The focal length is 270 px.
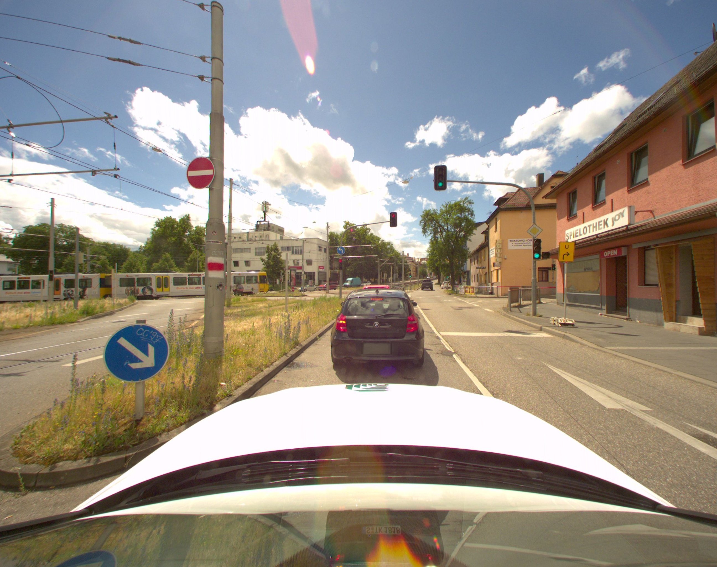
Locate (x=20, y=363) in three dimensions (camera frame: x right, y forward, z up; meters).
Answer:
(-6.93, 5.42, -1.63)

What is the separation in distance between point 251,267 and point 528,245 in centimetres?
6711

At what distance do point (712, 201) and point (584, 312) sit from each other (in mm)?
6359

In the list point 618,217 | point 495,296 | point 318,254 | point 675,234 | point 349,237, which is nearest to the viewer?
point 675,234

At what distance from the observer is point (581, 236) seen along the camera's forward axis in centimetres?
1142

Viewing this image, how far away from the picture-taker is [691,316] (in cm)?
752

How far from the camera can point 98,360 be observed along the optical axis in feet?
17.9

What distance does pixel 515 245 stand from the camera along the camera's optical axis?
26034 mm

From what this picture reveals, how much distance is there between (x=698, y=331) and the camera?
707 centimetres

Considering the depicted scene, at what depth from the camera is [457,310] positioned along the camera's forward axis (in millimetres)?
14743

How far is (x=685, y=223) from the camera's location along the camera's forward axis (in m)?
6.93

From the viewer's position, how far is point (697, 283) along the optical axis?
704 cm

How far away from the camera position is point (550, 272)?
1003 inches

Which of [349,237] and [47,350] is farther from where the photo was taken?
[349,237]

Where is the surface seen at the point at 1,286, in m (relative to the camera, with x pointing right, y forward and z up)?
(-43.69, 32.38, -0.60)

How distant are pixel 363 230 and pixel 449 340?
7047 cm

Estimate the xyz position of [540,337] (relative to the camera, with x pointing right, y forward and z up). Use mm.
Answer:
(4820, 7291, -1501)

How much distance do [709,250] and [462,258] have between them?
1147 inches

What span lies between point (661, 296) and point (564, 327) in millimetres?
3092

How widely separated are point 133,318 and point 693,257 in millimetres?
20550

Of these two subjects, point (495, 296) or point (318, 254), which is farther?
point (318, 254)

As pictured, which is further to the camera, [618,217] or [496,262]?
[496,262]

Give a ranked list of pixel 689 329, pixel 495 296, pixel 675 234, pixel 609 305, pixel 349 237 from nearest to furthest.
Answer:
pixel 689 329 < pixel 675 234 < pixel 609 305 < pixel 495 296 < pixel 349 237
